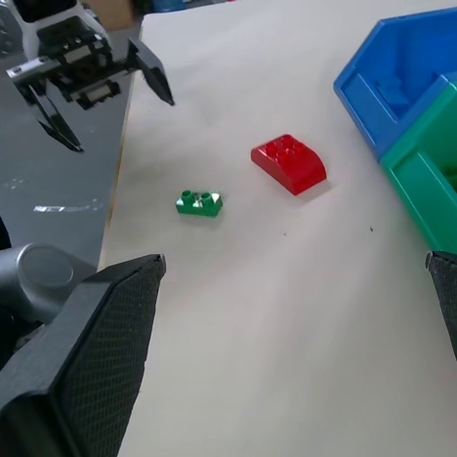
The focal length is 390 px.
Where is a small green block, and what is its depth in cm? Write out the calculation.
Position in the image: (205, 204)
Edges: (177, 200), (222, 206)
Span in the image = √((222 − 177)² + (206 − 200)²) = 45 px
Physical span ≈ 3.5 cm
Distance from the camera = focal length × physical span ÷ span in the image = 390 × 3.5 ÷ 45 = 30.3 cm
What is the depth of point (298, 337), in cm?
21.4
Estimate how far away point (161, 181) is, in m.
0.326
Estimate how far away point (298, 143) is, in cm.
30.5
